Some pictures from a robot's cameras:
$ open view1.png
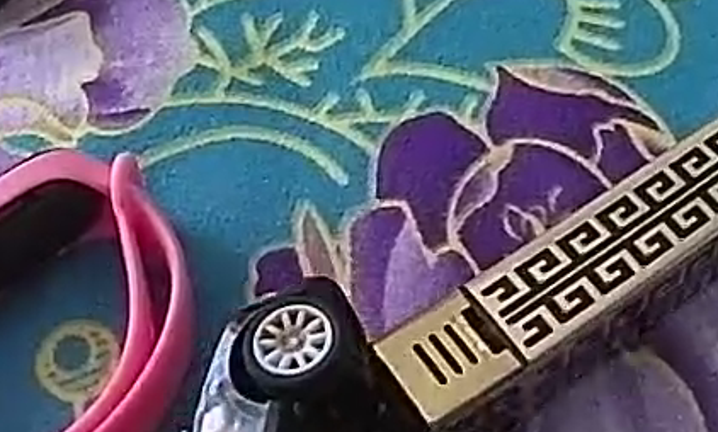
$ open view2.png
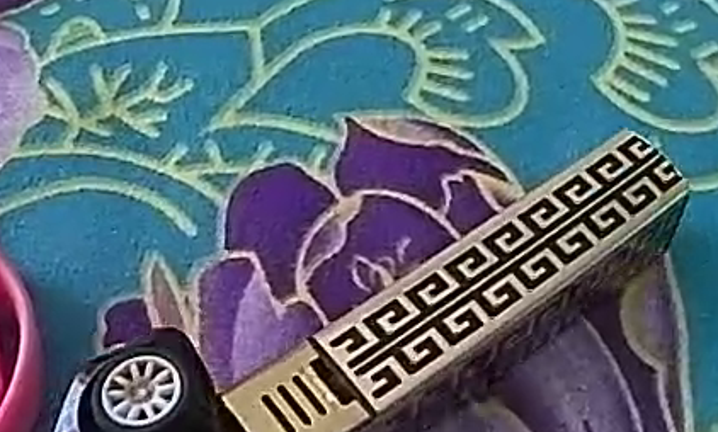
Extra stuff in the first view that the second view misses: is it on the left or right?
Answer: Left.
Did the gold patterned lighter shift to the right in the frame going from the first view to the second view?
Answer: No.
